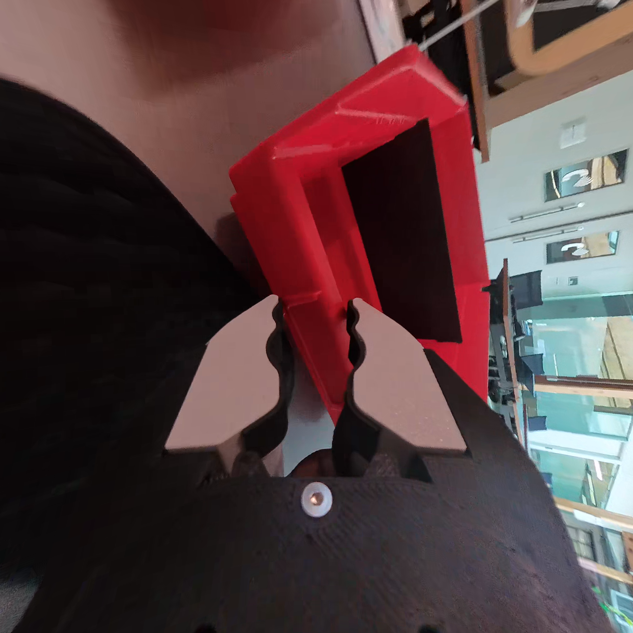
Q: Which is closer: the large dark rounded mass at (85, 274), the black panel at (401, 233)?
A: The large dark rounded mass.
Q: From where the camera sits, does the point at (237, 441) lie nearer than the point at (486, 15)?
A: Yes.
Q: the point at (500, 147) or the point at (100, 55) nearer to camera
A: The point at (100, 55).
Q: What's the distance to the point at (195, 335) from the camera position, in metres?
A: 0.116 meters.
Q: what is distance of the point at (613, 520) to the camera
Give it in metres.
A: 4.783 meters.
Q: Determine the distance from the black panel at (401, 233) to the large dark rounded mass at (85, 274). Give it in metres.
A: 0.219 meters.
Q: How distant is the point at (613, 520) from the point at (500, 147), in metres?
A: 6.712 meters.
